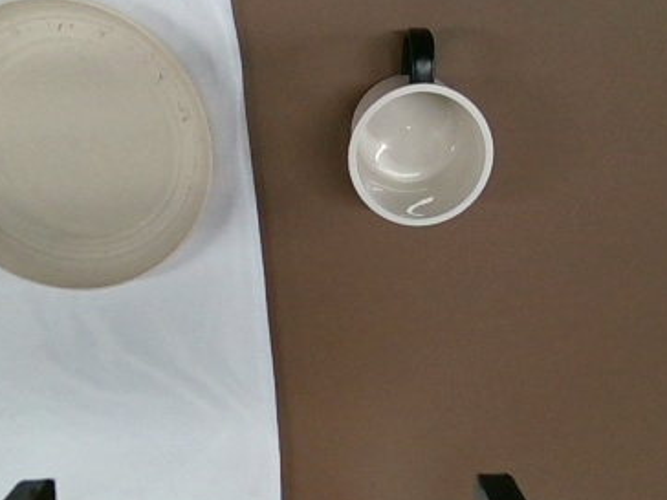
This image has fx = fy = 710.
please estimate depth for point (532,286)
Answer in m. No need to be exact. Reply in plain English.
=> 0.59 m or so.
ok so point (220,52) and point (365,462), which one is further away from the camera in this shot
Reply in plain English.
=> It would be point (365,462).
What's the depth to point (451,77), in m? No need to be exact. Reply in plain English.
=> Roughly 0.53 m.
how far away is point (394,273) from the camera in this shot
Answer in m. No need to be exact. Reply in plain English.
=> Its depth is about 0.59 m.
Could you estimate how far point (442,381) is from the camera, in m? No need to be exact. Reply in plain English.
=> Looks like 0.63 m.
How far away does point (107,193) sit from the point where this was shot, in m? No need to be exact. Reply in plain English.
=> Its depth is about 0.55 m.
